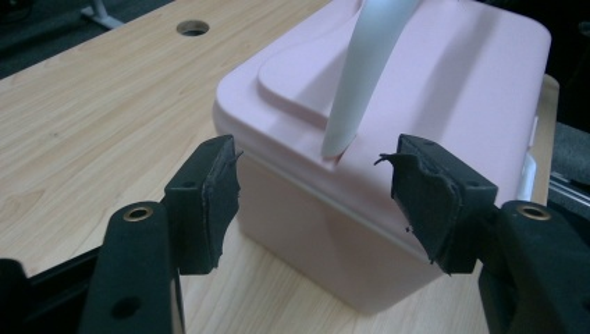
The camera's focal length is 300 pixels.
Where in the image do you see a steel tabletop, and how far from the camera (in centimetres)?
I can't spot any steel tabletop.
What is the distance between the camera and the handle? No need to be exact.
The depth of the handle is 10 centimeters.
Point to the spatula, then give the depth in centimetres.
There isn't a spatula in this view.
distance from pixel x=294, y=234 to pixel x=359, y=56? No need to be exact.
The vector from pixel x=294, y=234 to pixel x=359, y=56 has a length of 13 centimeters.
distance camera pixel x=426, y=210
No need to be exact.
Pixel x=426, y=210 has a depth from the camera of 9 centimeters.
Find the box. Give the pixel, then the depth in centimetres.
x=390, y=132, 15 centimeters
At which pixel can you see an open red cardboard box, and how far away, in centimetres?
I can't see the open red cardboard box here.
